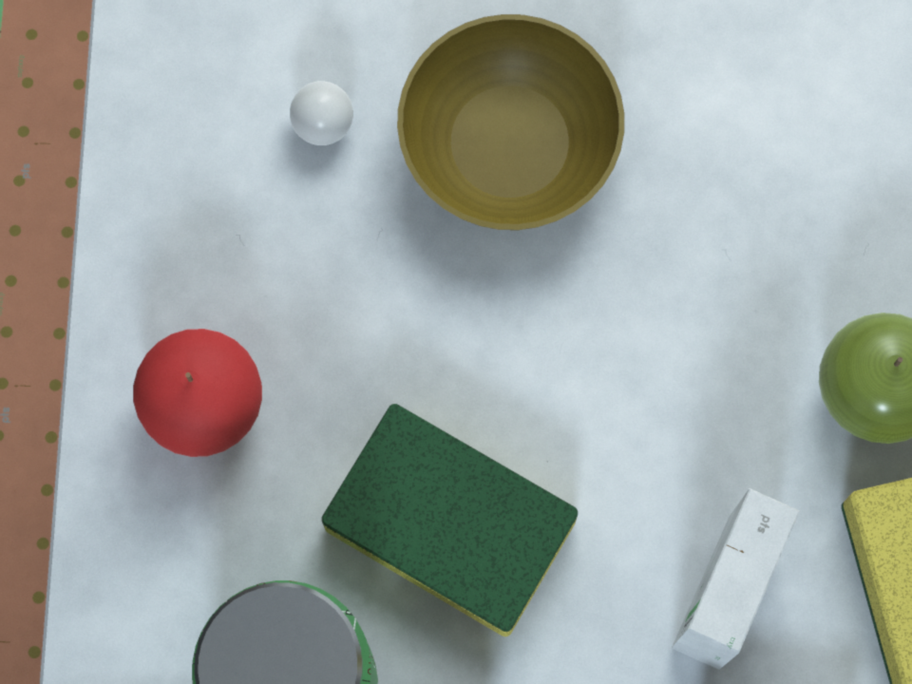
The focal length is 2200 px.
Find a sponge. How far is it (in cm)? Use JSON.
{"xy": [449, 520], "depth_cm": 109.7}
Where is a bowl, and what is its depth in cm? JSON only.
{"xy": [510, 122], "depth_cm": 117.3}
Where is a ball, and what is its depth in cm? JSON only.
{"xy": [321, 113], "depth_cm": 114.5}
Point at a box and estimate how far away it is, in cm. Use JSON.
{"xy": [735, 579], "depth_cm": 103.2}
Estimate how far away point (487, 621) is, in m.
1.087
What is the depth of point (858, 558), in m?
1.112
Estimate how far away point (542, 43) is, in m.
1.163
